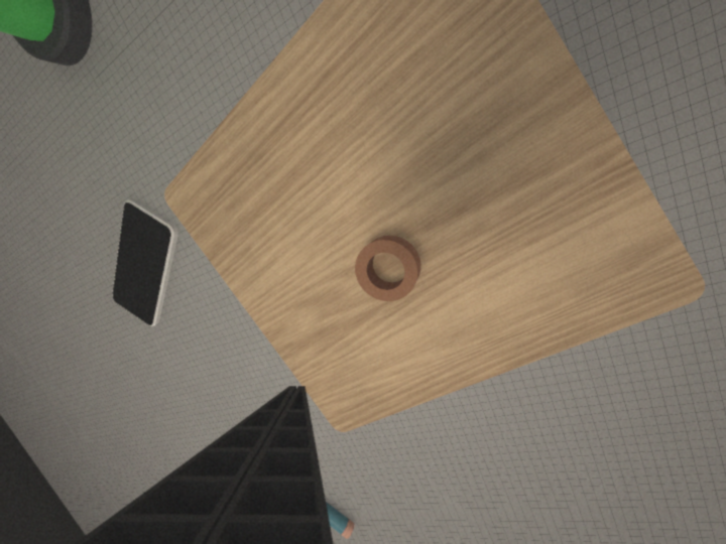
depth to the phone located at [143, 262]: 360 mm
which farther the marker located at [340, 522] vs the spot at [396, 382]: The marker located at [340, 522]
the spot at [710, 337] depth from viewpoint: 222 mm
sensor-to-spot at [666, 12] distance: 181 mm
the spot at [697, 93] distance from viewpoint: 187 mm
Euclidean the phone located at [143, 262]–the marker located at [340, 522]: 384 mm
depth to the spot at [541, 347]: 259 mm
